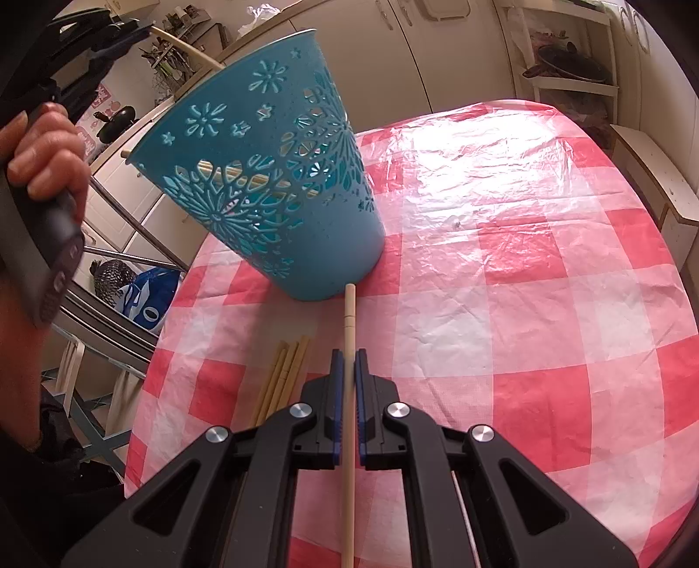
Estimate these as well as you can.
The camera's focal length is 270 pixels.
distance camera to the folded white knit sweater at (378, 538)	not in the image
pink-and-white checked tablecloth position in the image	(503, 245)
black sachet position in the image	black sachet not visible
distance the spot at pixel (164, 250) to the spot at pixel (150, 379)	418 mm
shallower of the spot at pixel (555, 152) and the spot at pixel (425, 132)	the spot at pixel (555, 152)
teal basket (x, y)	(280, 184)
